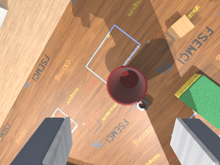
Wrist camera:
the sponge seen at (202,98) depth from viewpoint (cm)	23
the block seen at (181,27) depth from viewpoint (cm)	23
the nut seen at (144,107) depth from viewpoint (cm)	29
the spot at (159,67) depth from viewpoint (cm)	27
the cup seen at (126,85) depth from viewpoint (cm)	29
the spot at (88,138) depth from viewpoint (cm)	34
